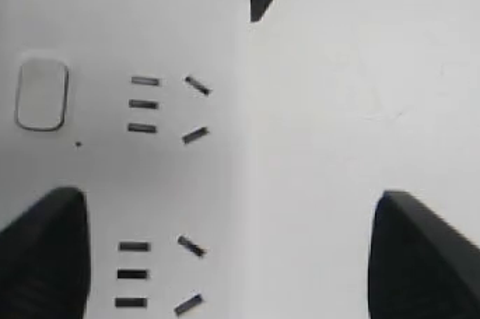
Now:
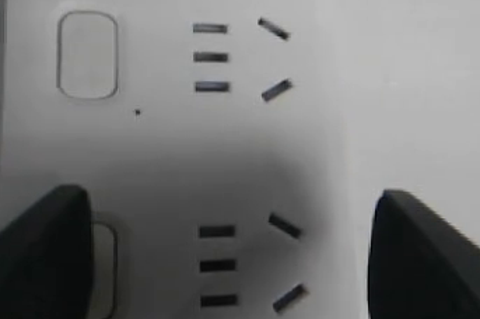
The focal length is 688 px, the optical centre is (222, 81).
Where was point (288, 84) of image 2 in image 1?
[200, 300]
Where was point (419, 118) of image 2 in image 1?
[326, 310]
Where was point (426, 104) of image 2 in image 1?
[334, 296]
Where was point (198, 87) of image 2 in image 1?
[118, 303]
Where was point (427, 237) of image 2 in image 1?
on the gripper
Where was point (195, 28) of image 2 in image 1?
[121, 246]
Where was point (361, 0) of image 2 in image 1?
[282, 197]
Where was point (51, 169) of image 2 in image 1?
out of view
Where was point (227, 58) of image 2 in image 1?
[147, 274]
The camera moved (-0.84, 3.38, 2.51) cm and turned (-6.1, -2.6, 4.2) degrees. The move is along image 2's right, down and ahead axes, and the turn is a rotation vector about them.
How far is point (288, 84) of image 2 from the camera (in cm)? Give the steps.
Match in image 1: (200, 300)
Lens distortion: small
Corrected for the turn = (200, 300) rotated by (6.1, 2.6, -4.2) degrees = (244, 222)
Disparity in y = 222 - 84 = 138 px
Pixels from centre = 222 - 81 = 141 px
Depth = (focal length * move down - pixels from centre * move ahead) / disparity = (688 * 3.38 - 141 * 2.51) / 138 = (2325.44 - 353.91) / 138 = 1971.53 / 138 = 14.3 cm
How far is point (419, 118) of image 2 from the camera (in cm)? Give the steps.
Match in image 1: (326, 310)
Lens distortion: small
Corrected for the turn = (326, 310) rotated by (6.1, 2.6, -4.2) degrees = (368, 224)
Disparity in y = 224 - 118 = 106 px
Pixels from centre = 224 - 81 = 143 px
Depth = (focal length * move down - pixels from centre * move ahead) / disparity = (688 * 3.38 - 143 * 2.51) / 106 = (2325.44 - 358.93) / 106 = 1966.51 / 106 = 18.6 cm
